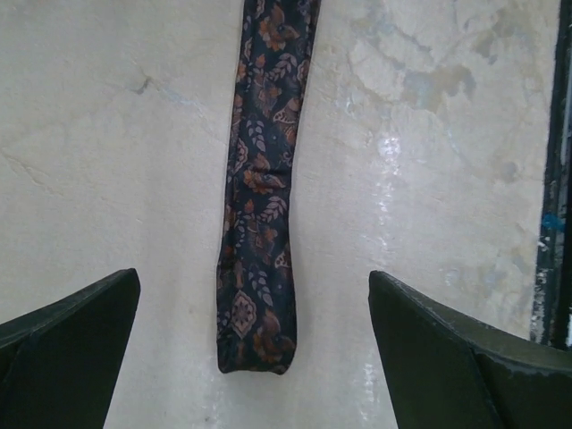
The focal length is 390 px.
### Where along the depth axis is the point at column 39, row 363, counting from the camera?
About 3.2 inches

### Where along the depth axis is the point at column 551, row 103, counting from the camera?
About 10.0 inches

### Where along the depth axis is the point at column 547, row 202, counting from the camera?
About 9.7 inches

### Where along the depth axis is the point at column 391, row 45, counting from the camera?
About 9.7 inches

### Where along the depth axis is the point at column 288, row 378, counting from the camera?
About 8.8 inches

